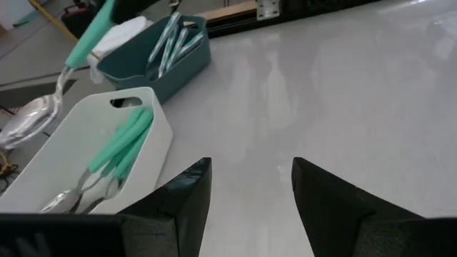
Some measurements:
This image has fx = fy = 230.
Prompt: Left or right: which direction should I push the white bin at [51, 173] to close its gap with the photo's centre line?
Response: right

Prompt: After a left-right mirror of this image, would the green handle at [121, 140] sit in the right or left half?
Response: right

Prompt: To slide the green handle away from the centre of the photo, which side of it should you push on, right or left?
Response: right

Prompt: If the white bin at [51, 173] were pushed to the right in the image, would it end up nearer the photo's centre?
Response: yes

